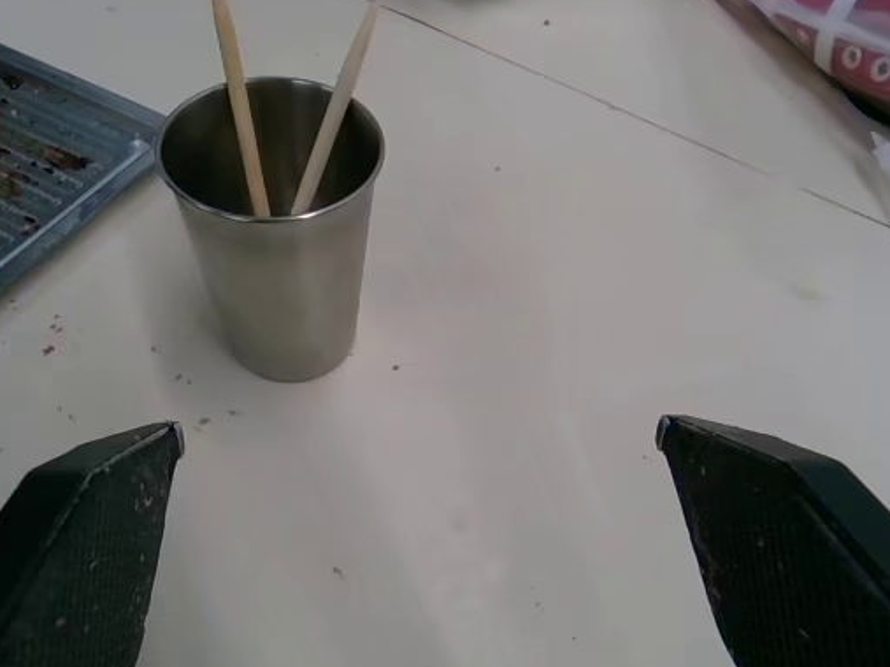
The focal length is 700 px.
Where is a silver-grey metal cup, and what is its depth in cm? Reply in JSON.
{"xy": [281, 271], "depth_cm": 20.6}
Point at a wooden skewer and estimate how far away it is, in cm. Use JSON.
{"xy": [346, 81], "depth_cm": 20.9}
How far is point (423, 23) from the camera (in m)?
0.40
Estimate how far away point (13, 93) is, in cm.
33.2
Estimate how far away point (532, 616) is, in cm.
20.6
